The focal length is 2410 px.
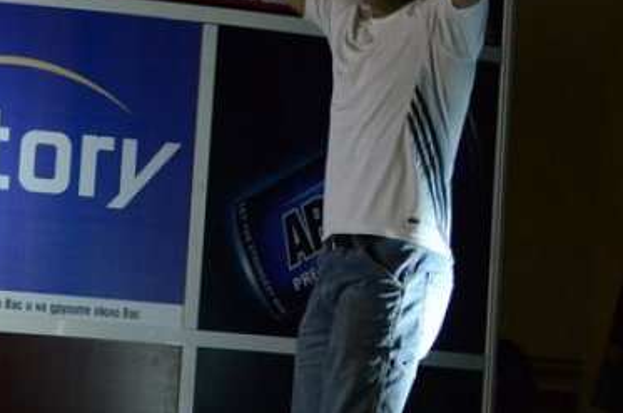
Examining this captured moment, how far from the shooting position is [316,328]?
247 inches

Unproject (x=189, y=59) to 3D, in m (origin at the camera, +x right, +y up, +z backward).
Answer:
(-0.37, 0.44, -7.25)

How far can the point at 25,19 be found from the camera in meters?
7.17

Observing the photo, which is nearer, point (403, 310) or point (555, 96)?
point (403, 310)

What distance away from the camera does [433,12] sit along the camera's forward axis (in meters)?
6.21

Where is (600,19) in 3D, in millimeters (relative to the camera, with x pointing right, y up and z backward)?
(1693, 1096, -14064)

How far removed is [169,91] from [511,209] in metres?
6.84

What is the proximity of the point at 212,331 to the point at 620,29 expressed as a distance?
7.09 meters

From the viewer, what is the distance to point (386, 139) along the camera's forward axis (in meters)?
6.17

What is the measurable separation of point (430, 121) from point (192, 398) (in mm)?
1399

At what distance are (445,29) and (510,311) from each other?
24.8 feet

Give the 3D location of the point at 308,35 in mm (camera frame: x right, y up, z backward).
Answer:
(-10, 516, -7291)

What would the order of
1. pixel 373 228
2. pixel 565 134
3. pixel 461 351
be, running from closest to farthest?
pixel 373 228
pixel 461 351
pixel 565 134

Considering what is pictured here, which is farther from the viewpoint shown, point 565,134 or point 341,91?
point 565,134

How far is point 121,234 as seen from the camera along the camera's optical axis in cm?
718

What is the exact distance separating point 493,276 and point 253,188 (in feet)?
2.58

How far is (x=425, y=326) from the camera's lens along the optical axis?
246 inches

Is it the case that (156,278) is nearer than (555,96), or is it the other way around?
(156,278)

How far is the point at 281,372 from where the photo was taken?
722 centimetres

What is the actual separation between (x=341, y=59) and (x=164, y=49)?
3.37ft

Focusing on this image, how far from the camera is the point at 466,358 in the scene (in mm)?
7319

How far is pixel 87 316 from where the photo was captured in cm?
712

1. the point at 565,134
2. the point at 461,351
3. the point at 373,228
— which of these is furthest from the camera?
the point at 565,134
